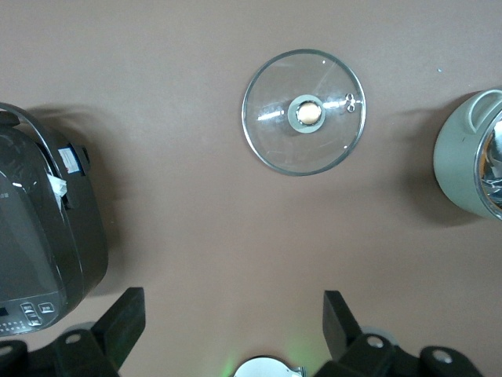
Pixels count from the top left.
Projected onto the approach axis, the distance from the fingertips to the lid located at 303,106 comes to 15.5 inches.
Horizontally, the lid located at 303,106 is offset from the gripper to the right.
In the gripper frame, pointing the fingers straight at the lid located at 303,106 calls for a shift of 3.9 inches right and 7.1 inches up.
